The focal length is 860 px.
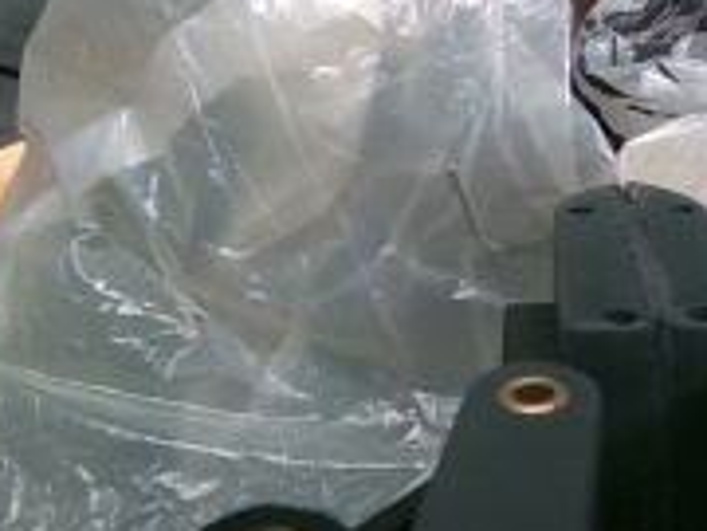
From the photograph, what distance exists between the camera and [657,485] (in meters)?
0.08

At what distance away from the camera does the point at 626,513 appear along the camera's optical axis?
7.9cm

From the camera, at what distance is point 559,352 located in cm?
8.2

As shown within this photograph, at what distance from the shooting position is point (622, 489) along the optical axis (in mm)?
79

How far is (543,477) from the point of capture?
0.204ft

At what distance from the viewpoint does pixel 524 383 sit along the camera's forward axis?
0.243 feet

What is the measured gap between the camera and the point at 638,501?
0.258 feet

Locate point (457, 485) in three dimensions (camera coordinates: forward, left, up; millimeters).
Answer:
(63, -8, -16)

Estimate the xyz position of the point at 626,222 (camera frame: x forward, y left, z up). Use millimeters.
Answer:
(99, -33, 5)

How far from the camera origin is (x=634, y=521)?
0.08 m

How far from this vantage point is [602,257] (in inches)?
3.55
